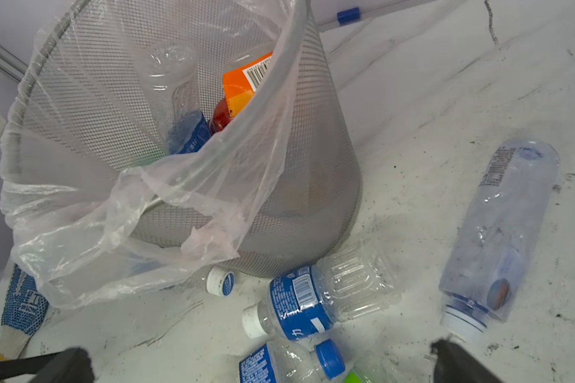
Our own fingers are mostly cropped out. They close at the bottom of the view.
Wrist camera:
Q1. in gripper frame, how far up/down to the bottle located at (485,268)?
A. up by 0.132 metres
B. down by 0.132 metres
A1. B

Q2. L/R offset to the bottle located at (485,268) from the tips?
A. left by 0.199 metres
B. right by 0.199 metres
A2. B

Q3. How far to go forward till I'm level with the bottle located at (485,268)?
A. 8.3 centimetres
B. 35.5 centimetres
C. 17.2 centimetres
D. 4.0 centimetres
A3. C

